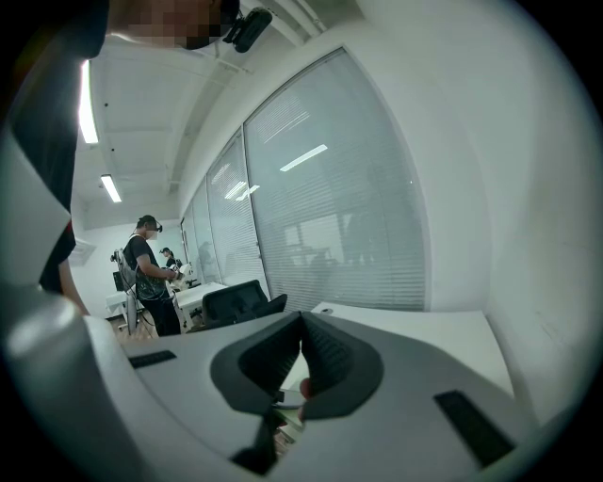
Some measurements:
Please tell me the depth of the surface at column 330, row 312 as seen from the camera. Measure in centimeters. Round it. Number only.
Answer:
69
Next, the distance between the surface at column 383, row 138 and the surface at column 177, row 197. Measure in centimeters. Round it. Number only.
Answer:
538
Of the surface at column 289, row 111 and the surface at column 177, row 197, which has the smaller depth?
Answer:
surface at column 289, row 111
